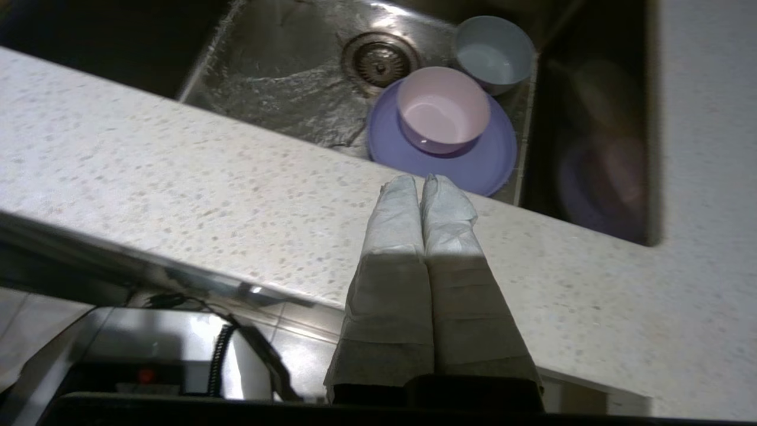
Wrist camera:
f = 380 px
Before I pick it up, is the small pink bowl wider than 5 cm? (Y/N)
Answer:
Y
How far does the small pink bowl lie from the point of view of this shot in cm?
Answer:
The depth is 52.2 cm.
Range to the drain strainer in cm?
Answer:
The drain strainer sits about 57.0 cm away.
